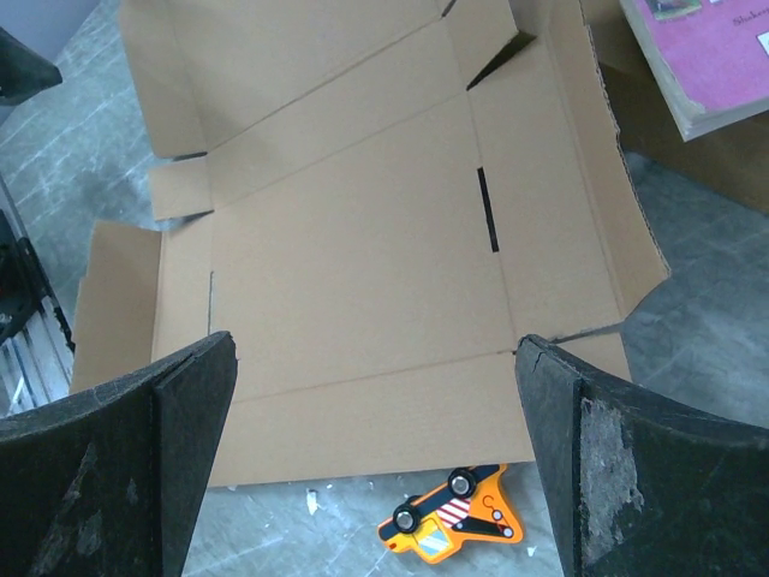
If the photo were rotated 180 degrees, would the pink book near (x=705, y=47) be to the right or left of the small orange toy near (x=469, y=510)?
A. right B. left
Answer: B. left
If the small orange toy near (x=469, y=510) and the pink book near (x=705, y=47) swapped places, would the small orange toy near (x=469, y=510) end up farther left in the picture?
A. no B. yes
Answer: A. no
